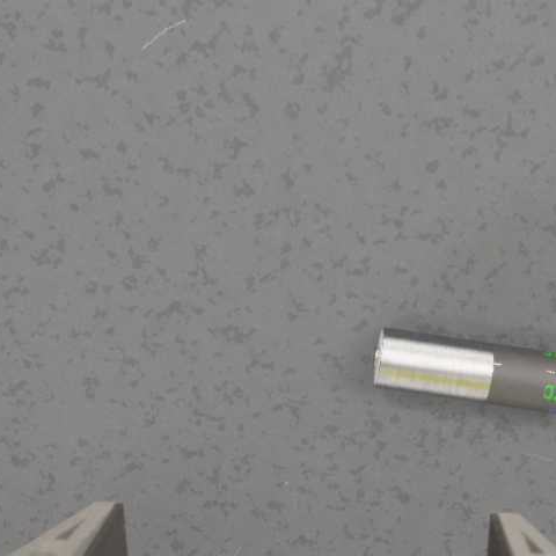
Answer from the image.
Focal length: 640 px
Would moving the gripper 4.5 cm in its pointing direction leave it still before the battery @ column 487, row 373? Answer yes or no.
Yes.
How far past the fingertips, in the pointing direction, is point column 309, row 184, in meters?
Approx. 0.095 m.
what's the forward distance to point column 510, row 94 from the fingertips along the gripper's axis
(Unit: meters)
Approx. 0.096 m.
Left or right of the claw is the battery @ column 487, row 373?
Right.
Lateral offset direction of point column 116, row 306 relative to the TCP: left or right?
Left.
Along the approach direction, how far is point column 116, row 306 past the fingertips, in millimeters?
Approx. 94 mm.
